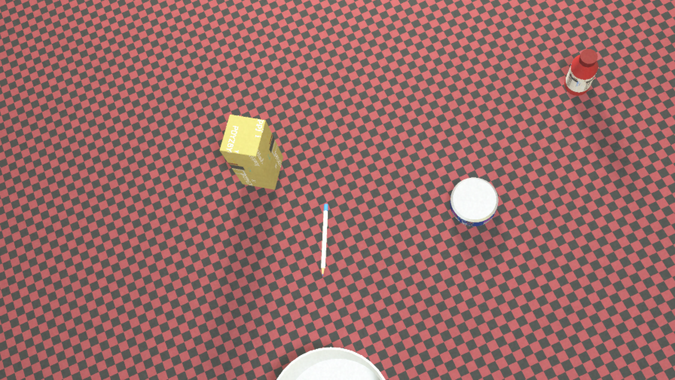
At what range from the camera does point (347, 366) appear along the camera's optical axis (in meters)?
1.29

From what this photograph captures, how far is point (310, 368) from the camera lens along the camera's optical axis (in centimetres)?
129.4

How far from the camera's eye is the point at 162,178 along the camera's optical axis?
1.45 meters

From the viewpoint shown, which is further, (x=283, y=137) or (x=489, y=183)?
(x=283, y=137)

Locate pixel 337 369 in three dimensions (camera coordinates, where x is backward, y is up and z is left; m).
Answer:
(-1.288, -0.314, 0.001)

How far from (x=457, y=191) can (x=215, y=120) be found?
1.650 ft

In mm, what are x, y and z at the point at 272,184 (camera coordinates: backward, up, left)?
(-1389, 11, 123)

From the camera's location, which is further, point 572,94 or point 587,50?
point 572,94

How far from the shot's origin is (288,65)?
1.50 m

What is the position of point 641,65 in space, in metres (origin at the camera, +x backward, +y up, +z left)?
(-1.417, 0.238, -0.584)

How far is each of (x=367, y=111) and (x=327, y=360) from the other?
485 millimetres

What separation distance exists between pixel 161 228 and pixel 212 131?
0.22m

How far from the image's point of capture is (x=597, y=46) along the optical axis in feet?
4.73

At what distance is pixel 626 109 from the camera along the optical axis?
1.39 m

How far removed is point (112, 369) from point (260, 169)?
1.480ft

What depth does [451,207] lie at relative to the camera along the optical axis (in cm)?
134.1

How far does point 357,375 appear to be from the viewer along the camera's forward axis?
1281mm

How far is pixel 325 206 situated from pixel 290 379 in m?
0.32

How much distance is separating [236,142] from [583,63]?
0.63m

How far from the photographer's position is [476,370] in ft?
4.16
